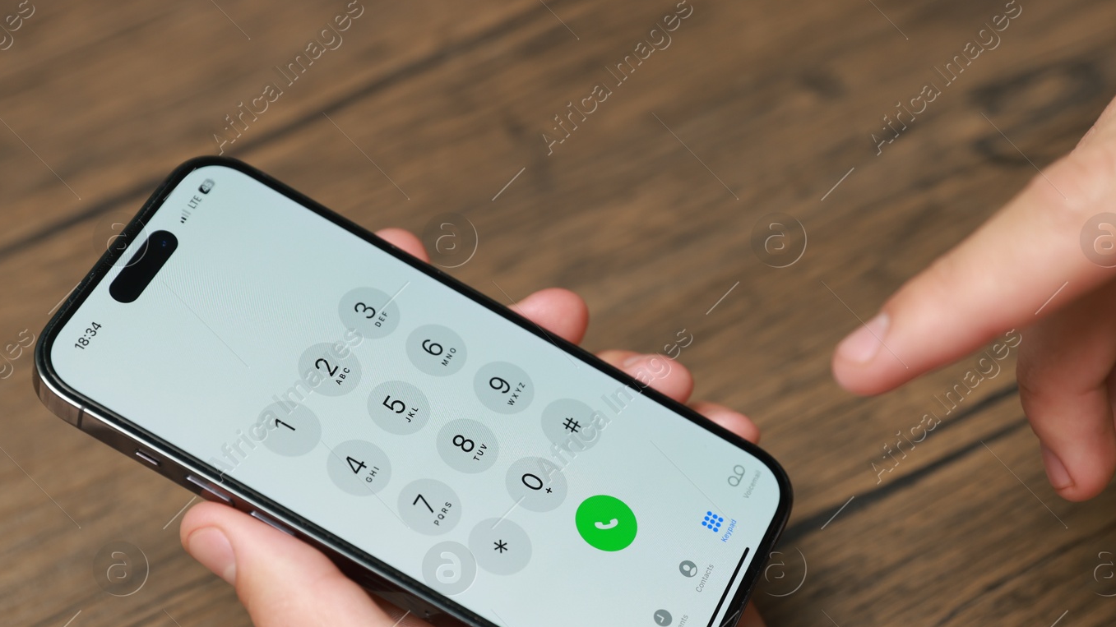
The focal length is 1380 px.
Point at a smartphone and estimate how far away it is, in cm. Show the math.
Location: (414, 431)
Edges: (92, 273), (745, 599)
Size in the image = sqrt((745 - 92)**2 + (599 - 273)**2) = 730 px
Real size ~ 13.6 cm
Distance = focal length * real size / size in the image = 1380 * 13.6 / 730 = 25.7 cm
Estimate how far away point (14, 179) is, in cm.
31.8
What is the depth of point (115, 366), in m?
0.249
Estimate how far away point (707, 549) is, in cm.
25.9
